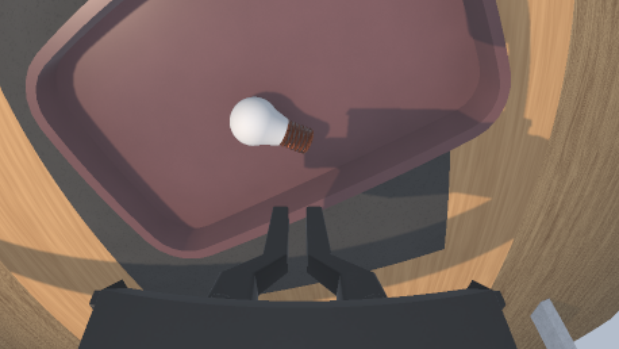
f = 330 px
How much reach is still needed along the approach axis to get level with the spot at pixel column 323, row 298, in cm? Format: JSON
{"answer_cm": 7.0}
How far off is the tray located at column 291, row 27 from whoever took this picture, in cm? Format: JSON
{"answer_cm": 14.5}
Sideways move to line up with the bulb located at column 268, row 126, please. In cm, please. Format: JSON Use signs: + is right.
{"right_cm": -1.3}
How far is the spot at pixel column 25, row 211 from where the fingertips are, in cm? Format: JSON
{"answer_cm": 23.6}
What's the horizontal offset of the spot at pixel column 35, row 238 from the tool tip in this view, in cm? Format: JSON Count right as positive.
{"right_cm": -22.9}
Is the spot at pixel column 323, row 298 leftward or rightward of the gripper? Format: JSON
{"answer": "right"}
